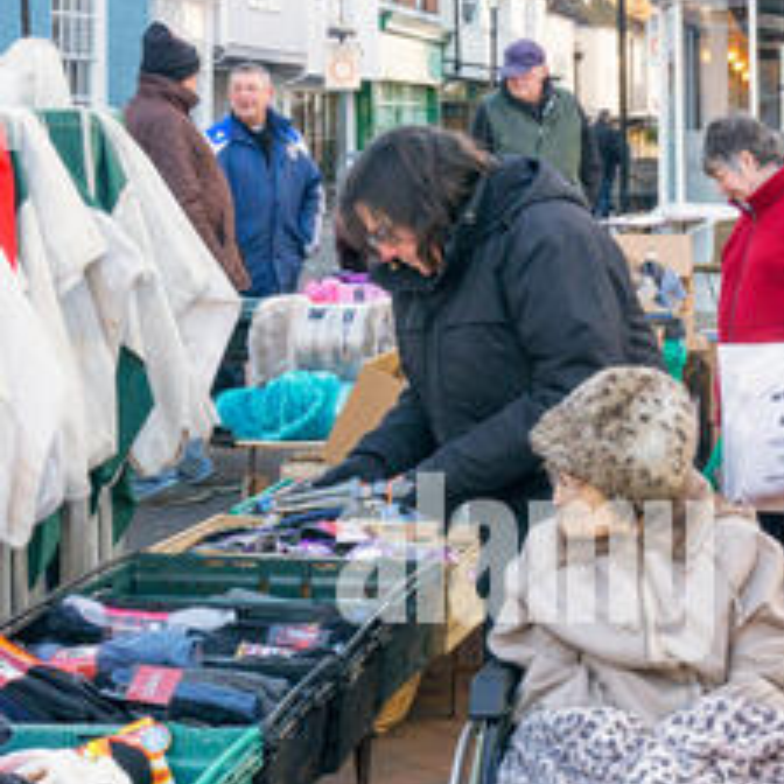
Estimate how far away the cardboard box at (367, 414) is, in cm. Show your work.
Edges: (393, 350), (336, 464)
Physical size ≈ 43.1 cm
Size in pixels = sqrt((393 - 336)^2 + (464 - 350)^2) = 127 px
Focal length ≈ 2280 px
Depth = focal length * physical size / size in pixels = 2280 * 43.1 / 127 = 773.8 cm
